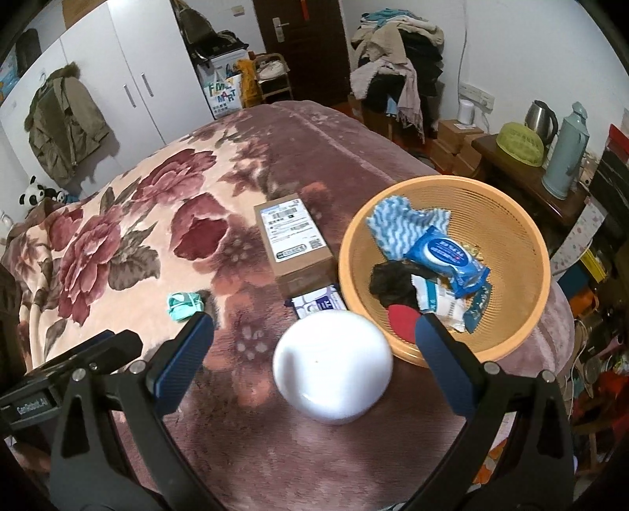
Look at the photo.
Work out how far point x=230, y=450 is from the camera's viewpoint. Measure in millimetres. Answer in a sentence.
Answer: The range from the camera to point x=230, y=450 is 234 mm.
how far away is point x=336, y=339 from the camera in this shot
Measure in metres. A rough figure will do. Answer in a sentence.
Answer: Point x=336, y=339 is at a depth of 0.19 m.
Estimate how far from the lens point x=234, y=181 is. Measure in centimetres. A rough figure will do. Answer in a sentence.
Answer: Point x=234, y=181 is at a depth of 60 cm.
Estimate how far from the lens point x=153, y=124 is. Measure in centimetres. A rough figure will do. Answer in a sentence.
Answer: In this image, the depth of point x=153, y=124 is roughly 123 cm.
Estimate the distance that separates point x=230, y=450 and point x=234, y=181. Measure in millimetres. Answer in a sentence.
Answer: Between point x=230, y=450 and point x=234, y=181, the distance is 596 mm.
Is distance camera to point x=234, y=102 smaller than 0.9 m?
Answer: No
